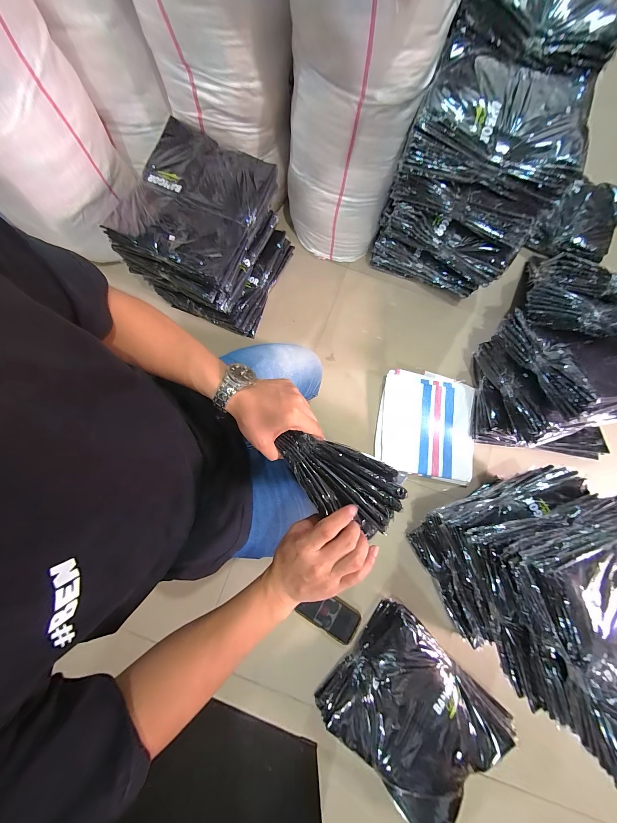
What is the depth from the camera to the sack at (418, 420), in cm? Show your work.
Opposite edges: (426, 372), (427, 478)
True size parallel to the image plane ≈ 32.0 cm
Size in pixels = √((427 − 426)² + (478 − 372)²) = 106 px
Focal length ≈ 270 px
Distance from the camera = focal length × true size ÷ size in pixels = 270 × 32.0 ÷ 106 = 81.5 cm
